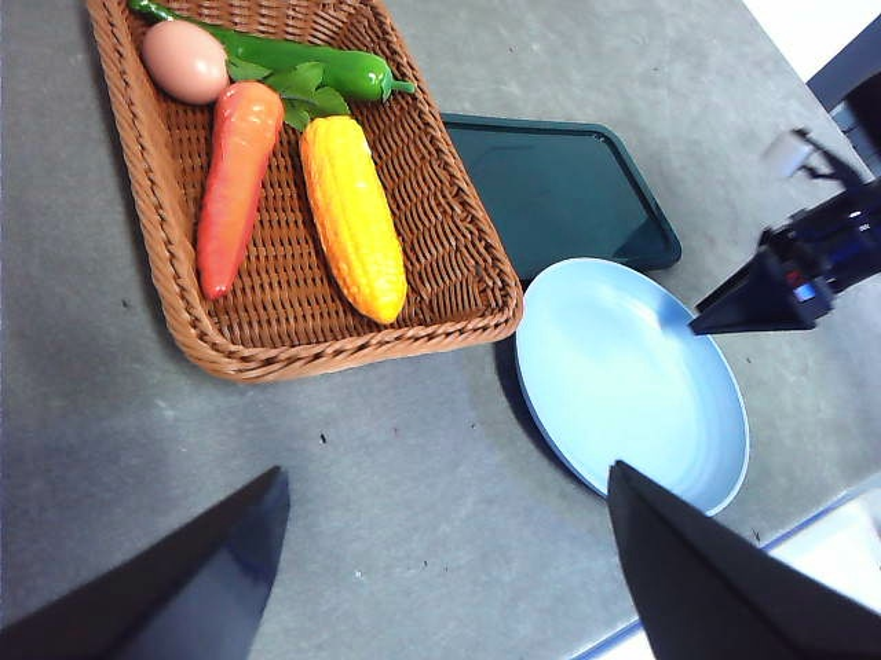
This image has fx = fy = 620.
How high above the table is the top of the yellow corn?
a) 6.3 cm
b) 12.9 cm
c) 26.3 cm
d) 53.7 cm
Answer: a
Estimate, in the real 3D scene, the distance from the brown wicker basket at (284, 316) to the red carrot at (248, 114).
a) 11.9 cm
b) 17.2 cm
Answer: a
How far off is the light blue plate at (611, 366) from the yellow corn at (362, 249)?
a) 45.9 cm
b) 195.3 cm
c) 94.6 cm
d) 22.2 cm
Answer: d
